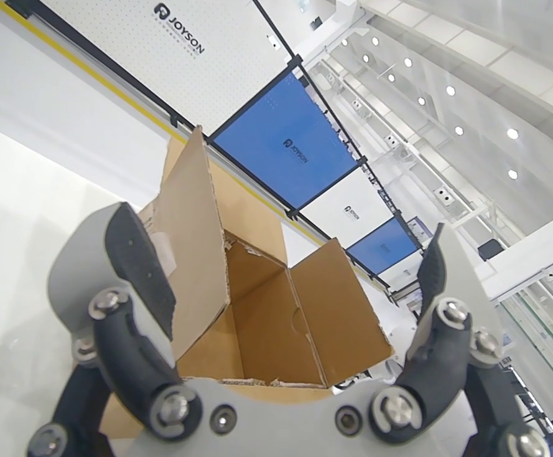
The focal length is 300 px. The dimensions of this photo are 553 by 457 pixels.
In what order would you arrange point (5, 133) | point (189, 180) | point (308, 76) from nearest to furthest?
point (189, 180)
point (5, 133)
point (308, 76)

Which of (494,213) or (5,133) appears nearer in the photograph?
(5,133)

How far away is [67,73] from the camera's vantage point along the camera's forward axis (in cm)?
172.8

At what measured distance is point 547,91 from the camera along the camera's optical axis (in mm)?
4622

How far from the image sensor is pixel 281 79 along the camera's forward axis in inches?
97.03

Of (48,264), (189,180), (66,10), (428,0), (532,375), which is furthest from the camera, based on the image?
(532,375)

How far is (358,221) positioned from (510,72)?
4226 mm

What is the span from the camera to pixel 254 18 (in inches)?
81.19

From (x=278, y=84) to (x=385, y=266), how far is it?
13.351 feet

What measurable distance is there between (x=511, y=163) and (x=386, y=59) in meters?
3.913

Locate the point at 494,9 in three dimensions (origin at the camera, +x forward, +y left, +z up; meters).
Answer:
(4.872, -4.047, 4.053)

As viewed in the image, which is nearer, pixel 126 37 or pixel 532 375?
pixel 126 37

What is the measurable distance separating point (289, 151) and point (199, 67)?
1.210 m

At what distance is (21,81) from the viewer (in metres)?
1.406

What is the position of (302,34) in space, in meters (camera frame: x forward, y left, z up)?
(6.869, -0.614, 4.719)

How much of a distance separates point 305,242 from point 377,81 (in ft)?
19.235

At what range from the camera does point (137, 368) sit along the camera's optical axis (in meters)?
0.081

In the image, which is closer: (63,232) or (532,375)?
(63,232)

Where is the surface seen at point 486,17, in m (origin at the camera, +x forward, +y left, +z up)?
(5.116, -4.037, 4.069)

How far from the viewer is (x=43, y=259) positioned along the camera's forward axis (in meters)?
0.391

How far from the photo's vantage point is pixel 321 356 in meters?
0.495

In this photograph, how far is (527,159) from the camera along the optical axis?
18.981 feet

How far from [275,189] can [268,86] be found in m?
1.225
